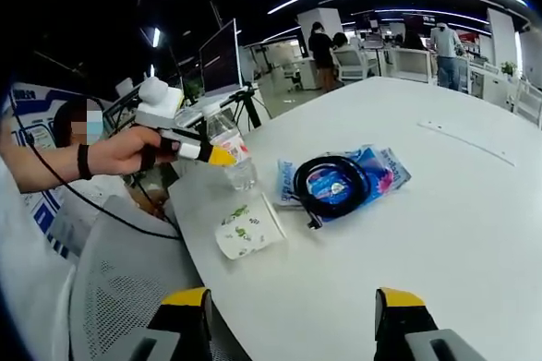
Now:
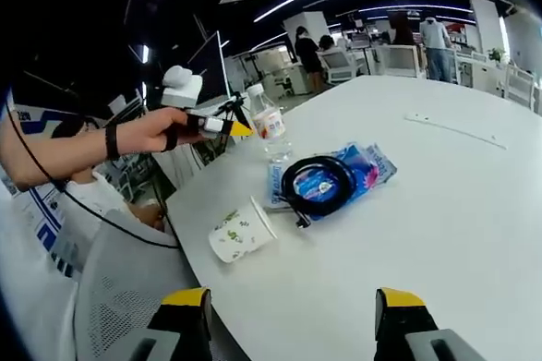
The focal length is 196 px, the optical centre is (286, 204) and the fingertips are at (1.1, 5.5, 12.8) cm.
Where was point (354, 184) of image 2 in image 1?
[367, 187]
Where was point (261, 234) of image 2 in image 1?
[271, 233]
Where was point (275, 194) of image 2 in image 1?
[286, 191]
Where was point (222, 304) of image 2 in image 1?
[224, 300]
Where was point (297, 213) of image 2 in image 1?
[310, 214]
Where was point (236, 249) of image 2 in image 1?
[243, 247]
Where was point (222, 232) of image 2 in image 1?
[229, 227]
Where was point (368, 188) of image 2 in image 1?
[382, 193]
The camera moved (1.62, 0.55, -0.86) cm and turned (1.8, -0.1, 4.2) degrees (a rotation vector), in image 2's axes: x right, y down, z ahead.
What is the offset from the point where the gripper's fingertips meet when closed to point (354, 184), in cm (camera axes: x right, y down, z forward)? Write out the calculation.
In image 1: (367, 187)
Lens distortion: too large to triangulate
Depth ≈ 26.7 cm
Right of the camera ≈ 9.6 cm
Down from the camera ≈ -2.8 cm
From the fingertips = (right, down, depth) − fingertips = (9.6, -2.8, 26.7) − (1.1, 5.5, 12.8) = (8.5, -8.3, 13.9) cm
Between the fingers? no
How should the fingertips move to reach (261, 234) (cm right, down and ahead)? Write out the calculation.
In image 1: (271, 233)
Lens distortion: small
Corrected for the turn = (271, 233) rotated by (-1.8, 0.1, -4.2) degrees = (274, 240)
Shift in x = 274 − 261 = 13 px
Pixels from centre = 274 − 286 = -12 px
Depth = (focal length × move right − pixels from centre × move ahead) ÷ shift = (196 × 1.62 − (-12) × (-0.86)) ÷ 13 = (317.52 − 10.32) ÷ 13 = 307.2 ÷ 13 = 23.6 cm
Right of the camera ≈ -3.1 cm
Down from the camera ≈ 3.8 cm
From the fingertips = (right, down, depth) − fingertips = (-3.1, 3.8, 23.6) − (1.1, 5.5, 12.8) = (-4.2, -1.7, 10.8) cm
Between the fingers? no
